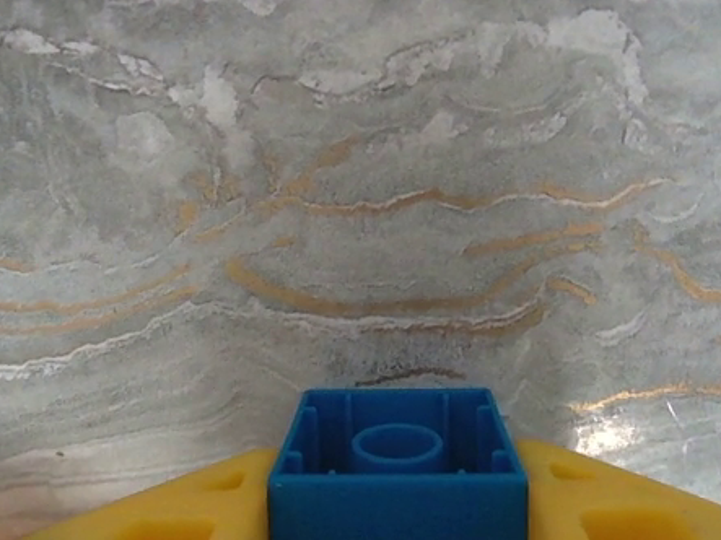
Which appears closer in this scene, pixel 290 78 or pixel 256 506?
pixel 256 506

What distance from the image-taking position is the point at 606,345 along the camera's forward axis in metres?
0.105

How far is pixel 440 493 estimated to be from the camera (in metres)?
0.079

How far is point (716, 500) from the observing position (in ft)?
0.354

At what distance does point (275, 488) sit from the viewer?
0.078 metres

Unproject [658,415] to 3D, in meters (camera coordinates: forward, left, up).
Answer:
(0.106, -0.050, -0.025)

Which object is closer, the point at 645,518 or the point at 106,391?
the point at 645,518

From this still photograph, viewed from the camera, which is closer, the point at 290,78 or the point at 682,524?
the point at 682,524

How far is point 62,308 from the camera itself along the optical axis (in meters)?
0.110

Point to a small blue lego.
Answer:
(396, 472)

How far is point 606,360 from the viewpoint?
0.105 meters

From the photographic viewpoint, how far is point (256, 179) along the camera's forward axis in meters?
0.104

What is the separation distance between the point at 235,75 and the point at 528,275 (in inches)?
2.27

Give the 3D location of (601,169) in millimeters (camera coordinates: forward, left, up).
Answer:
(101, -39, 16)

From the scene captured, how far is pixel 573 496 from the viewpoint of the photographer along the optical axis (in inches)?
2.88

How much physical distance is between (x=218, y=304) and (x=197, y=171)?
22 millimetres

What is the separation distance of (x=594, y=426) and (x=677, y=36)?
66 millimetres

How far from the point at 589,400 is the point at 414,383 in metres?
0.030
